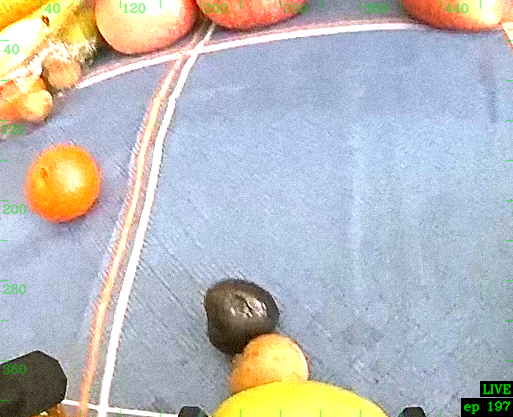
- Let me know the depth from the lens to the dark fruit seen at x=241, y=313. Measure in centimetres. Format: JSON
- {"result_cm": 15.0}
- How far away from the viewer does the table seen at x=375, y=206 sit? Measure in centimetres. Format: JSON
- {"result_cm": 17.6}
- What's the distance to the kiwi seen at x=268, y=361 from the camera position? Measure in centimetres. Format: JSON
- {"result_cm": 13.3}
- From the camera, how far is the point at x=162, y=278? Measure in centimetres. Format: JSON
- {"result_cm": 18.9}
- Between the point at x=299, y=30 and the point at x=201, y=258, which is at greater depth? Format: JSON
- {"result": "point at x=299, y=30"}
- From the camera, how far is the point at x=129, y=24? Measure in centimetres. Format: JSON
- {"result_cm": 28.4}
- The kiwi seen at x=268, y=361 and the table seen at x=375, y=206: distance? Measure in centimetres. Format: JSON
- {"result_cm": 7.7}
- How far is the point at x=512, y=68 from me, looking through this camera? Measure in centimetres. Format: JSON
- {"result_cm": 20.1}
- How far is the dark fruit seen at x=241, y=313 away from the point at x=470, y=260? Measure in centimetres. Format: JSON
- {"result_cm": 8.4}
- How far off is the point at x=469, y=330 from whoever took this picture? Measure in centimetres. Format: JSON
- {"result_cm": 13.8}
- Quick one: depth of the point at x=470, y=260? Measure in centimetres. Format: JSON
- {"result_cm": 15.1}
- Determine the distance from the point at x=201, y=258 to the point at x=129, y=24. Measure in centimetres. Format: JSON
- {"result_cm": 18.7}
